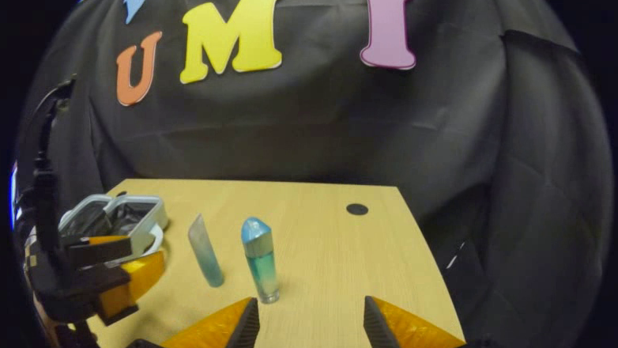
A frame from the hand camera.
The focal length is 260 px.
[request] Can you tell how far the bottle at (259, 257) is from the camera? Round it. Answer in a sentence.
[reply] By my estimate, the bottle at (259, 257) is 28 cm from the camera.
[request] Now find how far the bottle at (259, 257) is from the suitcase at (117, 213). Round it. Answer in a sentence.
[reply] Measured point to point, the suitcase at (117, 213) and the bottle at (259, 257) are 45 cm apart.
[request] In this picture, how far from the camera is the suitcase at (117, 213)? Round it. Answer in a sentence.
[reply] The suitcase at (117, 213) appears at a camera distance of 49 cm.
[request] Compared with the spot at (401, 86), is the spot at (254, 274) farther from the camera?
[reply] no
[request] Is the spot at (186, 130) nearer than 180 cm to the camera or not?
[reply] yes
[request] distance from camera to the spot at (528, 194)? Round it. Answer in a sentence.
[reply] From the lens, the spot at (528, 194) is about 52 cm away.
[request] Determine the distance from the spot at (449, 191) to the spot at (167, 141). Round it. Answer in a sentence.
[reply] The estimated distance from the spot at (167, 141) to the spot at (449, 191) is 91 cm.
